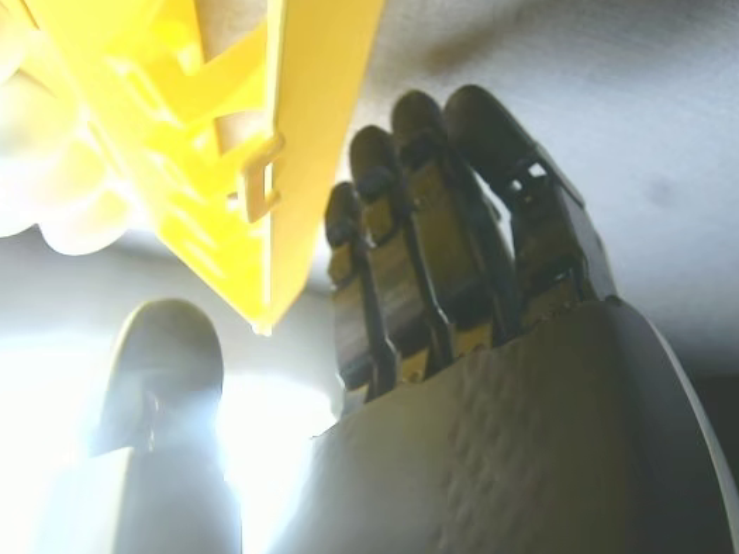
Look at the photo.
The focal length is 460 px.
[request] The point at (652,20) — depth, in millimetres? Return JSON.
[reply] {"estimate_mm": 135}
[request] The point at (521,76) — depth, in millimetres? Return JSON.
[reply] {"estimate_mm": 165}
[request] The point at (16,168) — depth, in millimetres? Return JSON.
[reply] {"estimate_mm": 180}
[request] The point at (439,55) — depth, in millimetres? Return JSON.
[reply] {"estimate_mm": 164}
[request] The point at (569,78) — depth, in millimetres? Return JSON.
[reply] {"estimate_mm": 161}
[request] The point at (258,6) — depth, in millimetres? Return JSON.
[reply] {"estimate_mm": 160}
